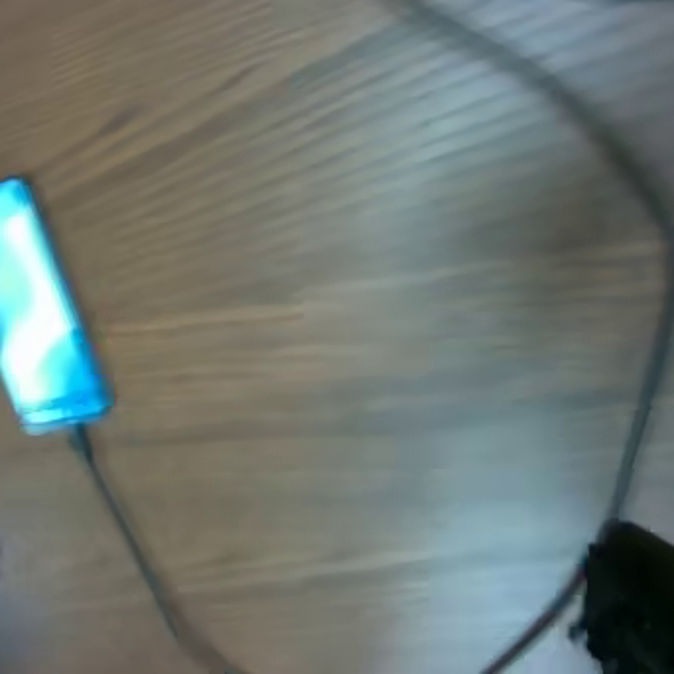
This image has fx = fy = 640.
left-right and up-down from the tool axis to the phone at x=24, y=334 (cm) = left: 18.1 / down: 11.2
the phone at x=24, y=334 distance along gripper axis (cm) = 30.1
